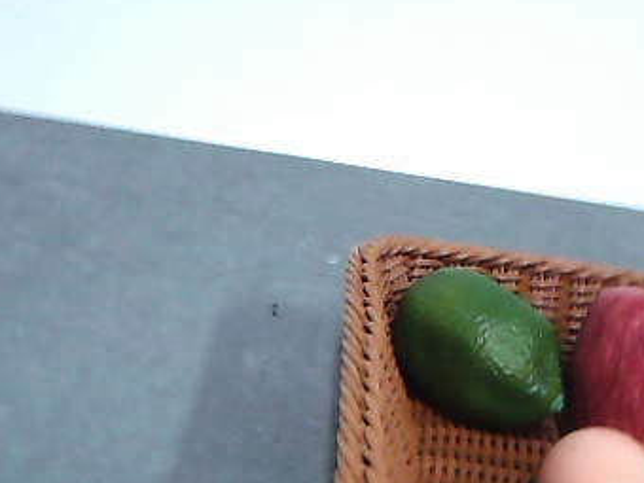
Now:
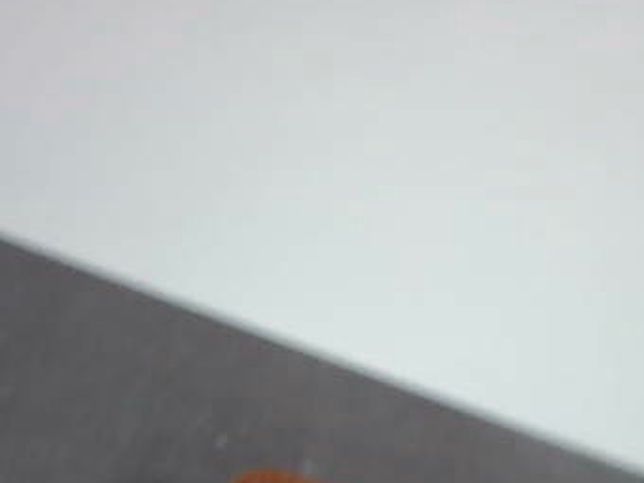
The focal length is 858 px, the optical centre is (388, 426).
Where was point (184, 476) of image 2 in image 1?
[300, 292]
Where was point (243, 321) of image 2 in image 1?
[328, 156]
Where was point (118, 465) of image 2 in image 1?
[227, 289]
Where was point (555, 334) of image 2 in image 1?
out of view
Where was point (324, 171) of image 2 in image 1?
out of view
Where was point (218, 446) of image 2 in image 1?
[330, 263]
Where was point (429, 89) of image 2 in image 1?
out of view
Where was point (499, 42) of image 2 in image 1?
out of view
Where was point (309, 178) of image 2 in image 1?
out of view
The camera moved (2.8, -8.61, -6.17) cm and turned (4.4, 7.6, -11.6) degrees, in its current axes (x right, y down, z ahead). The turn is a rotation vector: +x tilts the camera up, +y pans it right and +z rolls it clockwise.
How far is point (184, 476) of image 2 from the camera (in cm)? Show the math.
Same point in image 1: (300, 292)
Lens distortion: small
With the camera's turn undone = (300, 292) rotated by (-4.4, -7.6, 11.6) degrees = (208, 330)
Shift in y = 330 - 476 = -146 px
Pixels from centre = 330 - 426 = -96 px
Depth = (focal length · move down - pixels from centre · move ahead) / shift = (858 · (-8.61) - (-96) · (-6.17)) / (-146) = (-7387.38 - 592.32) / (-146) = -7979.7 / (-146) = 54.7 cm
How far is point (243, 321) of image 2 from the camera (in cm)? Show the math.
Same point in image 1: (328, 156)
Lens distortion: small
With the camera's turn undone = (328, 156) rotated by (-4.4, -7.6, 11.6) degrees = (264, 205)
Shift in y = 205 - 321 = -116 px
Pixels from centre = 205 - 426 = -221 px
Depth = (focal length · move down - pixels from centre · move ahead) / shift = (858 · (-8.61) - (-221) · (-6.17)) / (-116) = (-7387.38 - 1363.57) / (-116) = -8750.95 / (-116) = 75.4 cm
